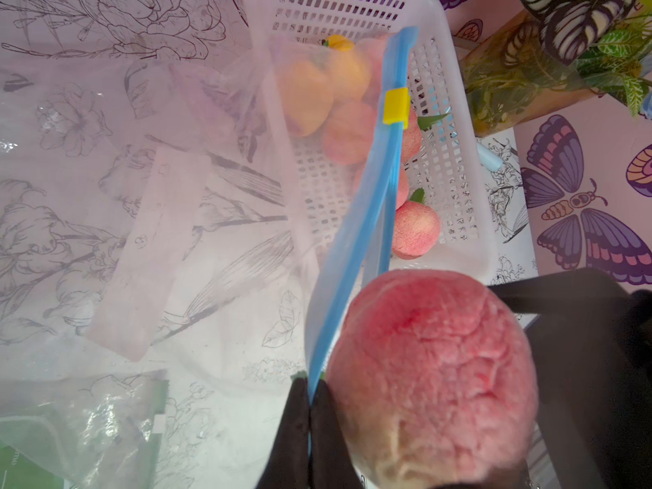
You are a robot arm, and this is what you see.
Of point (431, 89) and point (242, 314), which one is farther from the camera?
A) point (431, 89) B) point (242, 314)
A) point (431, 89)

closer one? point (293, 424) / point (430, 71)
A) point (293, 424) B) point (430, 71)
A) point (293, 424)

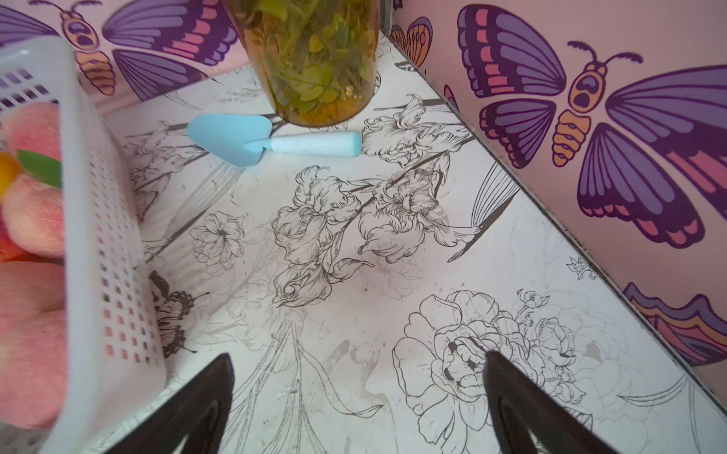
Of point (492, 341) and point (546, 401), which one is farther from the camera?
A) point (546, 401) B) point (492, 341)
B) point (492, 341)

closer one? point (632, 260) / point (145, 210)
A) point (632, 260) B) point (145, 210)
A) point (632, 260)

